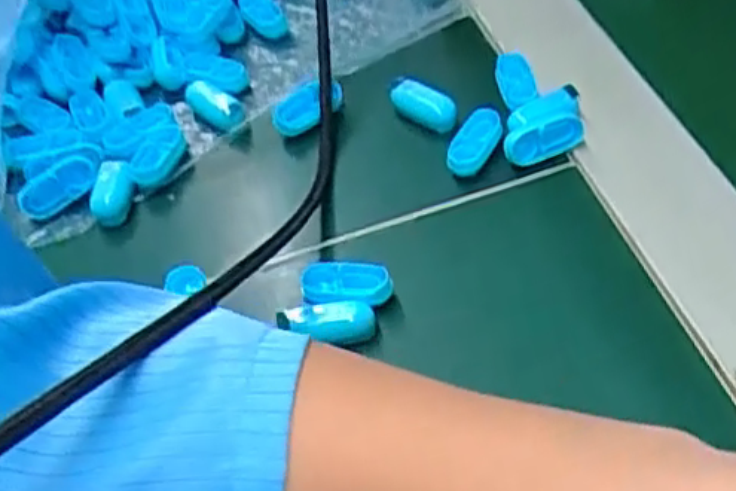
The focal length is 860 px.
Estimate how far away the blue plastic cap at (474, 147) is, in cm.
36.3
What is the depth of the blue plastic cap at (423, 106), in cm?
37.9
